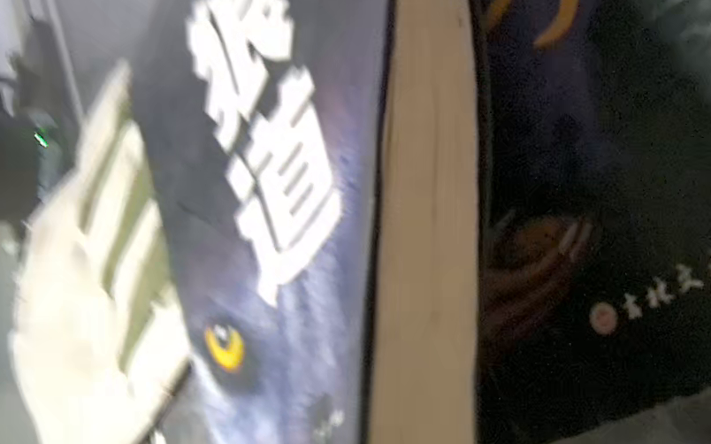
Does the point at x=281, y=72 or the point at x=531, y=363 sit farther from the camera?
the point at x=281, y=72
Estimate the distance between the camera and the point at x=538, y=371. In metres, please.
0.111 m
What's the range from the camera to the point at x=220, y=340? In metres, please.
0.179 m
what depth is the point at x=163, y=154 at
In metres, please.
0.213 m
